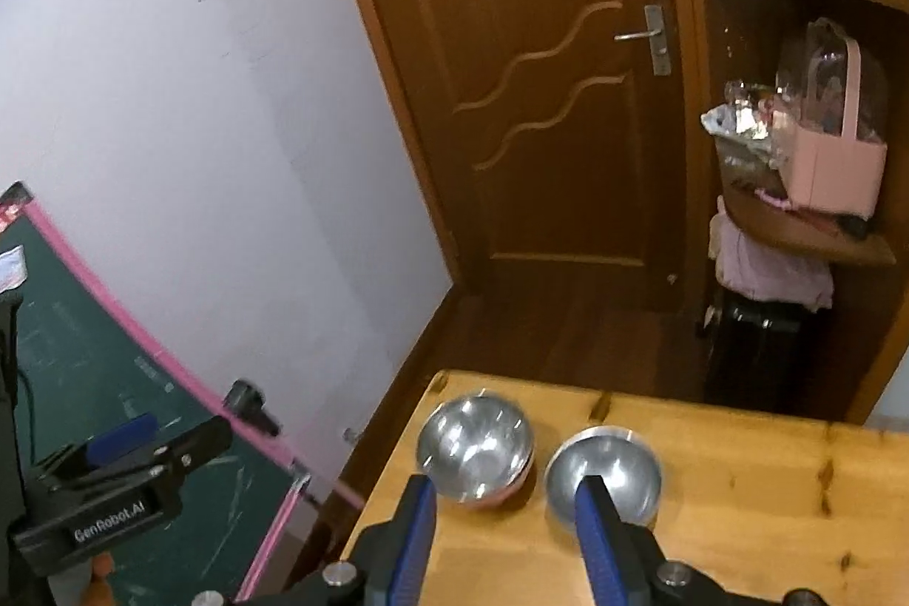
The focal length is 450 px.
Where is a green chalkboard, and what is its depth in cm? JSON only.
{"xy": [234, 499], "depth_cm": 59.0}
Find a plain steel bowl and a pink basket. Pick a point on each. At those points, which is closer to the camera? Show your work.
Plain steel bowl: at (475, 445), depth ≈ 47.3 cm
Pink basket: at (833, 174), depth ≈ 54.8 cm
Depths: 47.3 < 54.8
Closer: plain steel bowl
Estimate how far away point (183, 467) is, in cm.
16.3
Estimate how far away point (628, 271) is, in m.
1.45
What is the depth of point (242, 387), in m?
0.61
